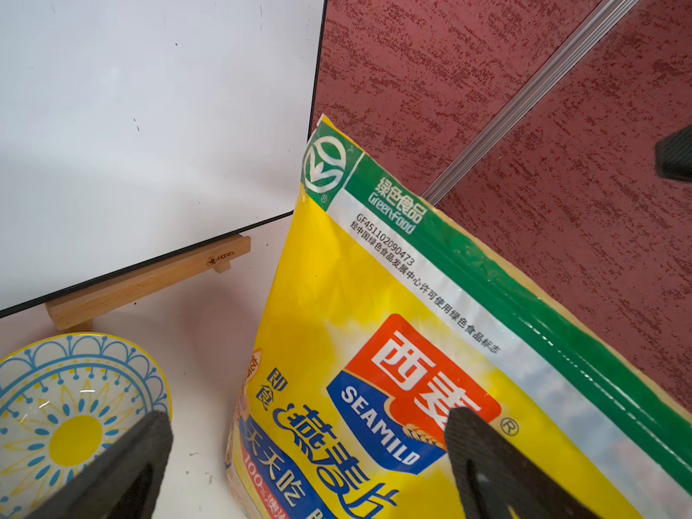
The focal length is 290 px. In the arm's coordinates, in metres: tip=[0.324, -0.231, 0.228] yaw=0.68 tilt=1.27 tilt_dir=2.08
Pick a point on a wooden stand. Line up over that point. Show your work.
Wooden stand: at (148, 283)
Where the gripper would land: (179, 497)
Error right in the picture ≈ -0.078 m
Error up in the picture ≈ 0.138 m
Picture right, in the arm's axes = (cos(yaw), sin(yaw)) = (cos(0.68), sin(0.68)) = (0.778, 0.629)
Picture up, in the arm's axes = (-sin(yaw), cos(yaw)) = (-0.629, 0.778)
Move = error right × picture right + error up × picture up = -0.078 × (0.778, 0.629) + 0.138 × (-0.629, 0.778) = (-0.147, 0.058) m
Goal = tip + move = (0.324, -0.231) + (-0.147, 0.058) = (0.177, -0.173) m
Length of the move = √((-0.147)² + 0.058²) = 0.158 m
Already lined up (within 0.02 m)? 0.158 ≥ 0.02, so no
